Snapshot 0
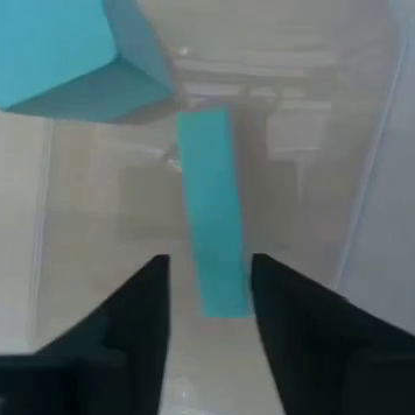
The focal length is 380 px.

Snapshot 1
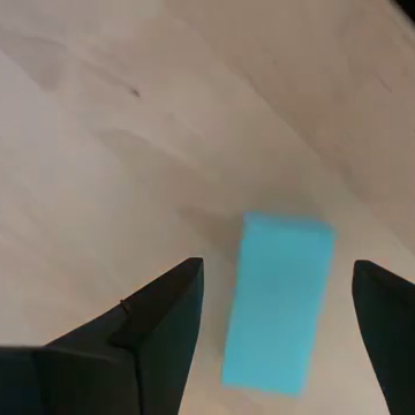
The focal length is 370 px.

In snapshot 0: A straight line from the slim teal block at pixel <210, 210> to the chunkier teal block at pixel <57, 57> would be 6 cm long.
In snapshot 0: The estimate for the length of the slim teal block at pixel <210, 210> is 6 cm.
